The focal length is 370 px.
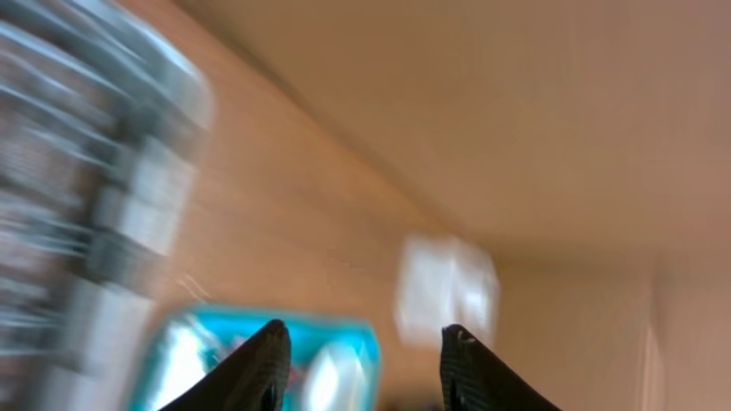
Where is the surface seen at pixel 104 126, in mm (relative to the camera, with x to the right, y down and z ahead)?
(-210, -65, 295)

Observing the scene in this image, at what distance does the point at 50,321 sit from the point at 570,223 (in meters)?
0.779

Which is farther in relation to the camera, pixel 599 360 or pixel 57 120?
pixel 599 360

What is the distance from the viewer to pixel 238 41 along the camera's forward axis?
1.295ft

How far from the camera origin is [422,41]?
0.326m

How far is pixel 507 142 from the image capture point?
0.463 meters

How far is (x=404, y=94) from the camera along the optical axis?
0.414 meters

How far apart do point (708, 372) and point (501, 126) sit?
942mm

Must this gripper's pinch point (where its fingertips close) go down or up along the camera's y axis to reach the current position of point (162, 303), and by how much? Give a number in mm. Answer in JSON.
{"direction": "down", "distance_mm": 60}

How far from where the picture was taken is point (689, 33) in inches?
9.92

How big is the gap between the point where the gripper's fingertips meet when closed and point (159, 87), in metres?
0.276

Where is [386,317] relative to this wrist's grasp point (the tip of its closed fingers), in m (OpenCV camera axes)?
(0.039, 0.178, 0.609)

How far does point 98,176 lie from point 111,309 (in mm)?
116

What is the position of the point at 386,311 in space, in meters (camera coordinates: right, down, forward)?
(0.038, 0.198, 0.704)

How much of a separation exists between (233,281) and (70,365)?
16.0cm

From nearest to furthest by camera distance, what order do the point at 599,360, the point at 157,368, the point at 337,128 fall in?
the point at 157,368 → the point at 337,128 → the point at 599,360

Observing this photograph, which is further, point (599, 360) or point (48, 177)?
point (599, 360)

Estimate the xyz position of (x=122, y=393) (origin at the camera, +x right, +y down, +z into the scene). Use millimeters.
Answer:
(-217, 167, 327)

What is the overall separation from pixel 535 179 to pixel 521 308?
723 mm

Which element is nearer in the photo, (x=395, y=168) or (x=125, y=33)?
(x=125, y=33)

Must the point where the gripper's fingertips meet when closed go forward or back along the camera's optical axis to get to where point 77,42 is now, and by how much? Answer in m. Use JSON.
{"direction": "forward", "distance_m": 0.154}

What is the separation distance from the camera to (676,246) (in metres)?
0.715

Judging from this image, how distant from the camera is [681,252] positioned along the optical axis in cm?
74.8

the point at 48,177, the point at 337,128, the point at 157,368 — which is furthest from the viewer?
the point at 337,128

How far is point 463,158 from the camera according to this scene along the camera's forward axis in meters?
0.542

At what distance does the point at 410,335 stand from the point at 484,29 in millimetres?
634

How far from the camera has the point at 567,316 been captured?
42.10 inches
